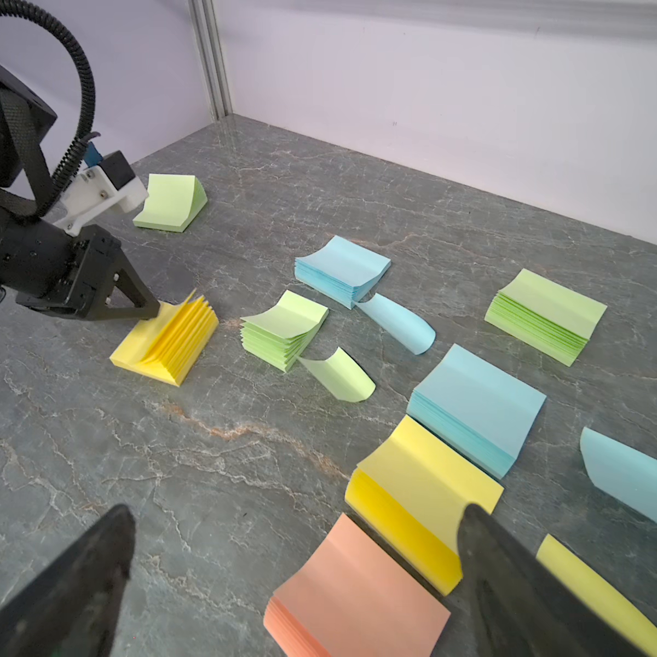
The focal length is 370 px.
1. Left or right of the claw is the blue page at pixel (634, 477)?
right
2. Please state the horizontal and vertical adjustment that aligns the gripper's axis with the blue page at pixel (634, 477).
right 23 centimetres, down 12 centimetres
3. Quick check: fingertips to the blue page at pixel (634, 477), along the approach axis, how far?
12 centimetres
